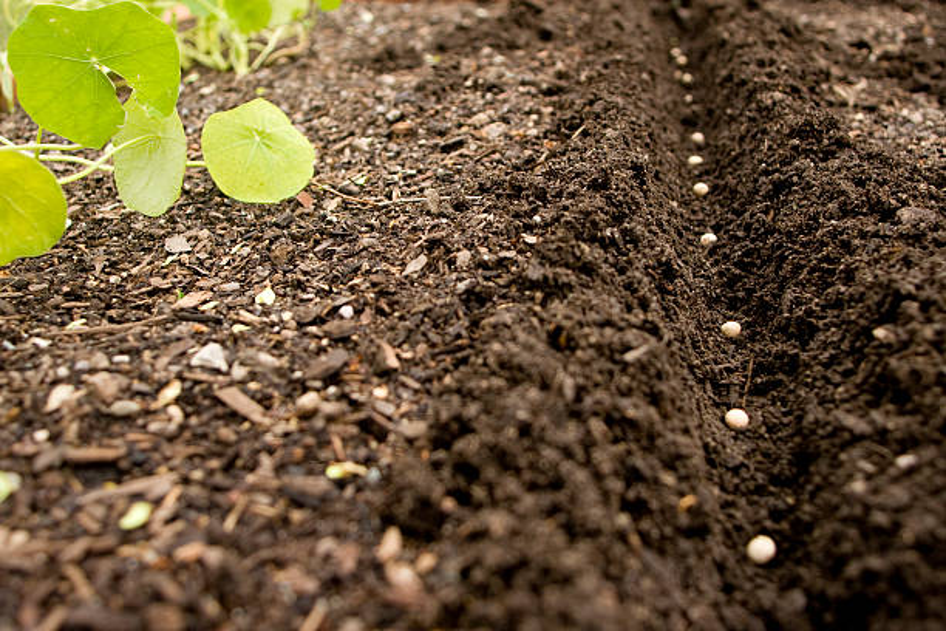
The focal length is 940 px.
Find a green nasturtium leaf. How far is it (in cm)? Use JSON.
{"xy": [150, 160], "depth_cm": 50.4}
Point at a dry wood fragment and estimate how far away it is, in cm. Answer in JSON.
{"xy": [108, 327], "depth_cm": 44.1}
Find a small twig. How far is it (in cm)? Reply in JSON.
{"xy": [381, 201], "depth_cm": 52.5}
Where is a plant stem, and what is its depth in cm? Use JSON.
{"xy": [98, 163], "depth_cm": 49.0}
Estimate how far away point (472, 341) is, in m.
0.427
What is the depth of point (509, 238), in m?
0.475
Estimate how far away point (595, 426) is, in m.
0.382
